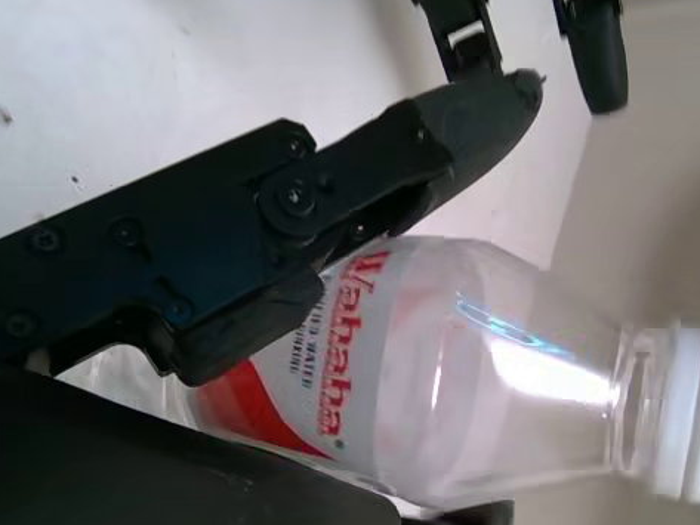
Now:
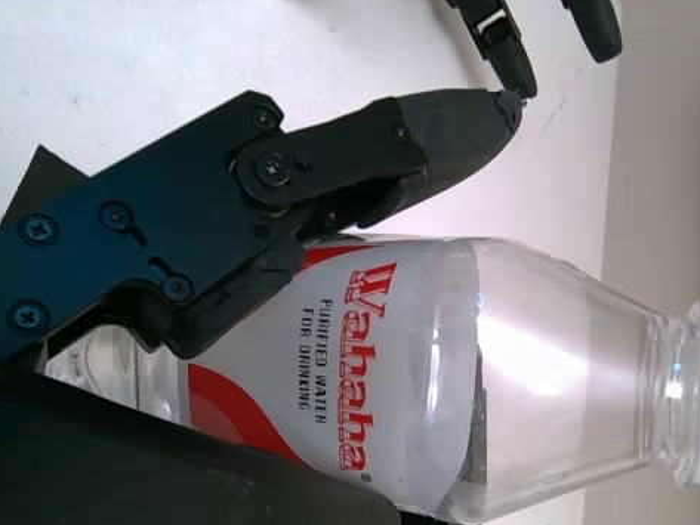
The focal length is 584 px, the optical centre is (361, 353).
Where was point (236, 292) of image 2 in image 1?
on the gripper
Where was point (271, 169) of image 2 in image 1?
moved
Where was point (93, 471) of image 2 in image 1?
on the gripper
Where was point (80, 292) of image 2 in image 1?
on the gripper
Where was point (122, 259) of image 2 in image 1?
on the gripper
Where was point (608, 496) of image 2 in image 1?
out of view
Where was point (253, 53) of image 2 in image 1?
out of view
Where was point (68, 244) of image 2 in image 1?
on the gripper
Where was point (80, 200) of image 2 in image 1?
on the gripper
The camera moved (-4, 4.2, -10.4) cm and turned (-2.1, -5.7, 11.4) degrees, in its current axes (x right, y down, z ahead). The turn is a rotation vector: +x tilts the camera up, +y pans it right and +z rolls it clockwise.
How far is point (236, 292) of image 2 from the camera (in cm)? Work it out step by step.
In image 1: it moves with the camera, so can't triangulate
Depth by eye: about 8.1 cm
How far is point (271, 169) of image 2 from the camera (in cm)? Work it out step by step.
In image 1: it moved, so can't triangulate
Depth by eye: about 7.9 cm
